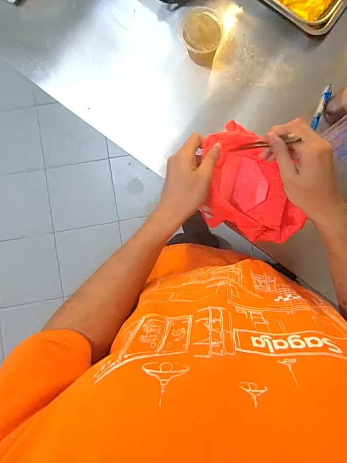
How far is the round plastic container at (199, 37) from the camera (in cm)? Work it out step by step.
Edges: (201, 7), (201, 66)
True size ~ 12.2 cm
Size in pixels = 66 - 7 = 59 px
Focal length ~ 310 px
Distance from the camera = focal length * true size / size in pixels = 310 * 12.2 / 59 = 64.1 cm
